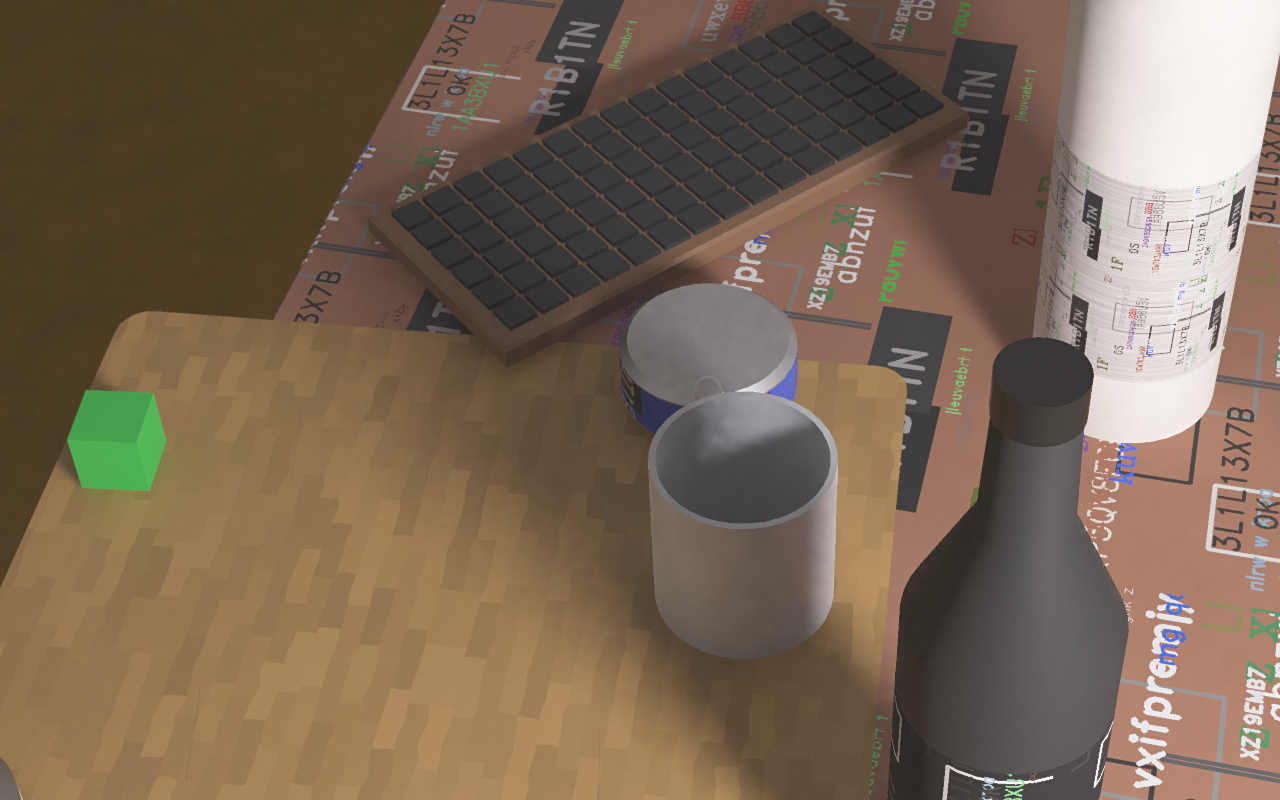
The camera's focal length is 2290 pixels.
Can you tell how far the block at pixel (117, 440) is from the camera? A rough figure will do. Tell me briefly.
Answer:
Looks like 1057 millimetres.
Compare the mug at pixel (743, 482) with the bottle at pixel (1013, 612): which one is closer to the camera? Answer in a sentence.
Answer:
I'd say the bottle.
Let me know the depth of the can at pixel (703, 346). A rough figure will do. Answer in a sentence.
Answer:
It's roughly 1083 millimetres from the lens.
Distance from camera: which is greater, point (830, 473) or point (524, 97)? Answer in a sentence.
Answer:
Point (524, 97) is farther.
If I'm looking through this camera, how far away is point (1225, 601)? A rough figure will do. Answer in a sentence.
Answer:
The depth is 1007 millimetres.
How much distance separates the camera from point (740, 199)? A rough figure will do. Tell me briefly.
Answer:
1186 millimetres or so.
